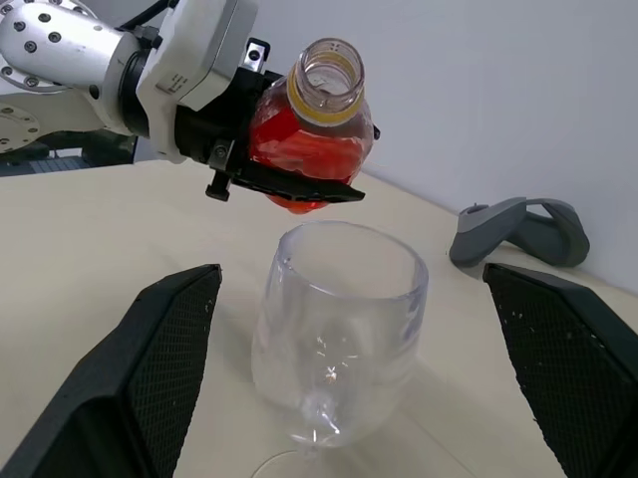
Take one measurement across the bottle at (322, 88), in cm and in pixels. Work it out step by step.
True span ≈ 6.4 cm
Edges: (301, 173), (336, 39)
Apparent span = √((336 - 301)² + (173 - 39)²) = 138 px
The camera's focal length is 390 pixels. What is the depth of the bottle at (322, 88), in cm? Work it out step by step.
Distance from the camera = focal length · true span / apparent span = 390 · 6.4 / 138 = 18.1 cm
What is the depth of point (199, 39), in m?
0.157
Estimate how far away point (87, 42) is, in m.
0.196
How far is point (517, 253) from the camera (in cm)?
57.4
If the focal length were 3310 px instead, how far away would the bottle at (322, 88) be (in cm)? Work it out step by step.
Distance from the camera = focal length · true span / apparent span = 3310 · 6.4 / 138 = 153.5 cm
